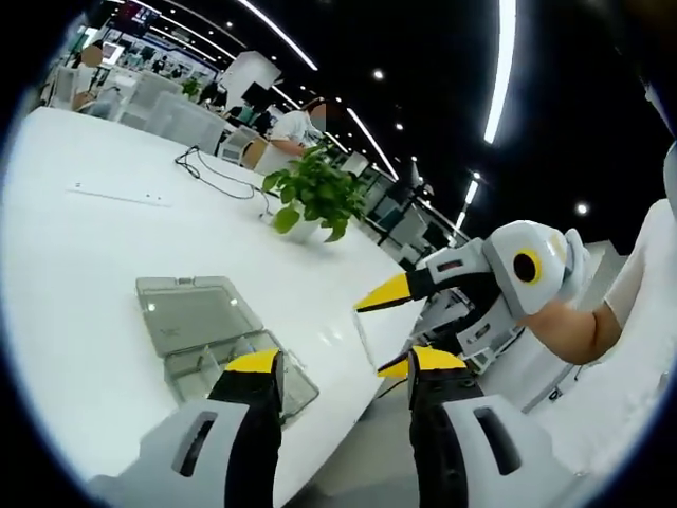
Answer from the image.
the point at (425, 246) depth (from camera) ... 4.85 meters
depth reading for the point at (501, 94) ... 1.29 meters
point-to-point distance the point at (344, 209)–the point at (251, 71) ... 5.45 meters
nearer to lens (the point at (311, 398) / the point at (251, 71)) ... the point at (311, 398)
